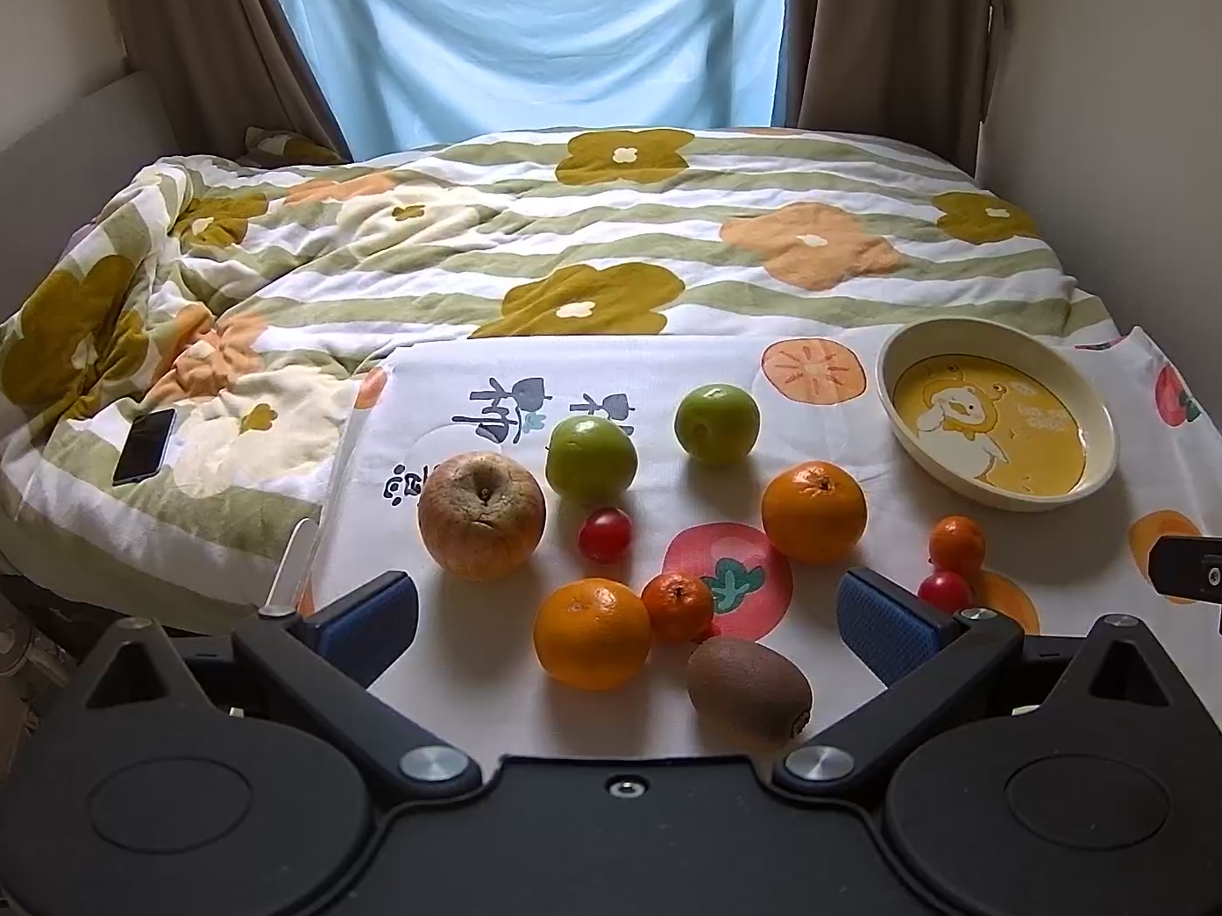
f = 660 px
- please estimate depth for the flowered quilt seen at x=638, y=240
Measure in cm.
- 98.3 centimeters or so.
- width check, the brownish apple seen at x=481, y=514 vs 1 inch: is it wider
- yep
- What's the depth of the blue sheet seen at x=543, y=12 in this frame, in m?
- Roughly 1.382 meters.
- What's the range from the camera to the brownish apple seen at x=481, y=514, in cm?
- Roughly 32.8 centimeters.
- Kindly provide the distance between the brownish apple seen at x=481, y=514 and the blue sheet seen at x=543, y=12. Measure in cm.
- Around 151.2 centimeters.
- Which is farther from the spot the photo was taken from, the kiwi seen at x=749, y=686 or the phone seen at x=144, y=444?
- The phone is the farther one.
